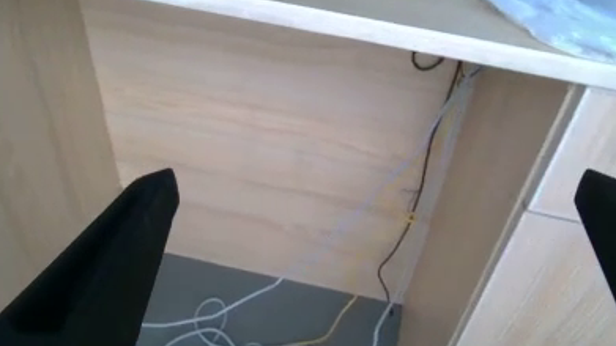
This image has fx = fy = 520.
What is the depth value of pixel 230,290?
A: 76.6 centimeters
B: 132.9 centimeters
B
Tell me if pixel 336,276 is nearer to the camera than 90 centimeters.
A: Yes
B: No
B
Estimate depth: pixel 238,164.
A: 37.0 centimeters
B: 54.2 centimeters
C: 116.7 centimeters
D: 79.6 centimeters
C
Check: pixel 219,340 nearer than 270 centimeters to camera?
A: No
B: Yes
B
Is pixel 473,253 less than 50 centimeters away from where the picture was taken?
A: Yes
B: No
B
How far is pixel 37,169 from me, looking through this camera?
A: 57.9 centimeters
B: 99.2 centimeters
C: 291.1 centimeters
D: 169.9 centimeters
B
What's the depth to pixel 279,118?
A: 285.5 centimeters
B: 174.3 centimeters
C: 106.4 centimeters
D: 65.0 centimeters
C
